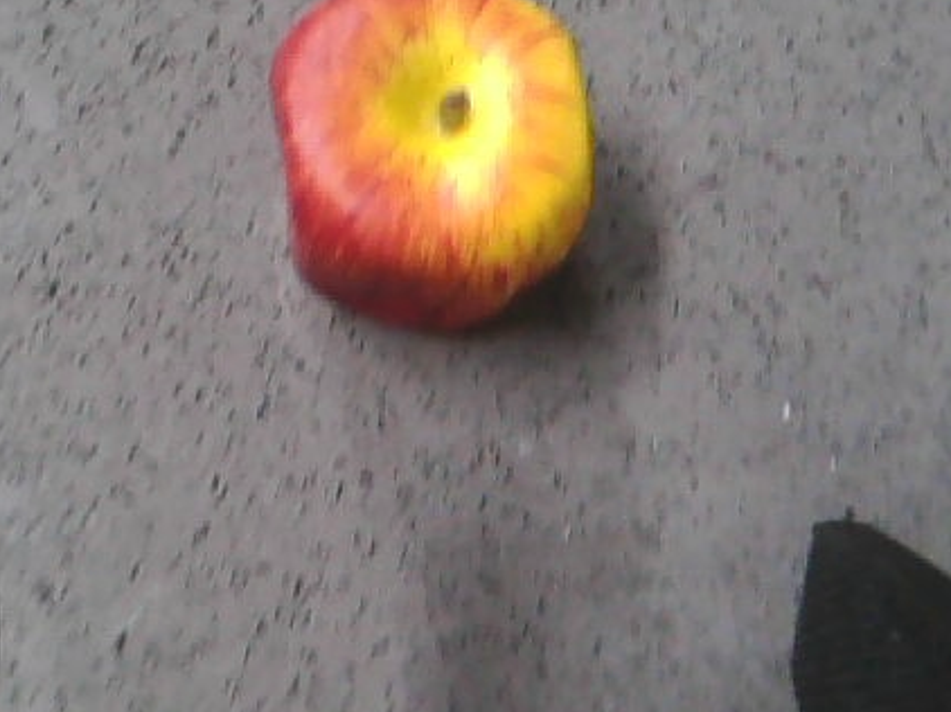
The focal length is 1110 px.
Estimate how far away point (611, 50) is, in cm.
29.0
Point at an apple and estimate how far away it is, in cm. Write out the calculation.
Position in the image: (433, 111)
Endpoints: (285, 165), (592, 128)
Size in the image = √((592 - 285)² + (165 - 128)²) = 309 px
True size ≈ 5.9 cm
Distance from the camera = focal length · true size / size in the image = 1110 · 5.9 / 309 = 21.2 cm
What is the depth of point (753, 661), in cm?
25.6
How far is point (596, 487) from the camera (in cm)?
26.1
